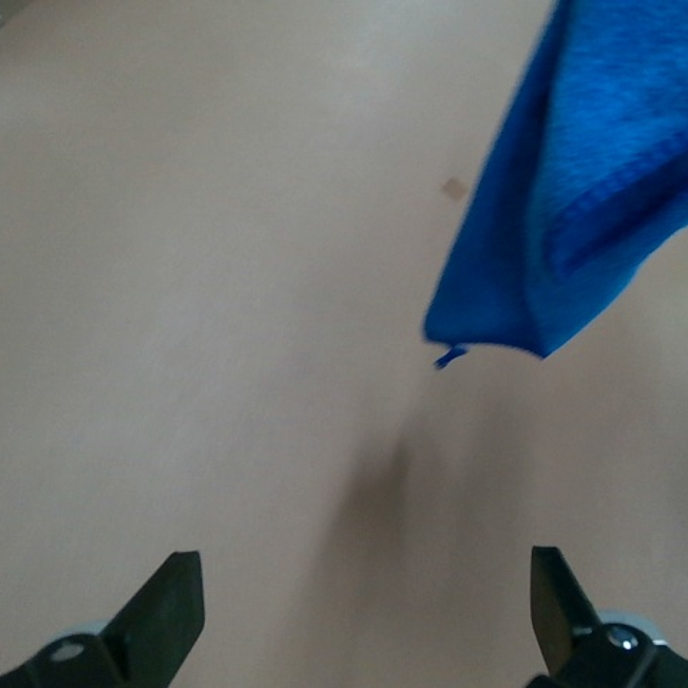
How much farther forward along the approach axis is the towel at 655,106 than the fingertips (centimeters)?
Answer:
1.6 centimeters
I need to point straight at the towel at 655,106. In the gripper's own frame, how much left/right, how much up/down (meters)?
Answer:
right: 0.087 meters; up: 0.136 meters
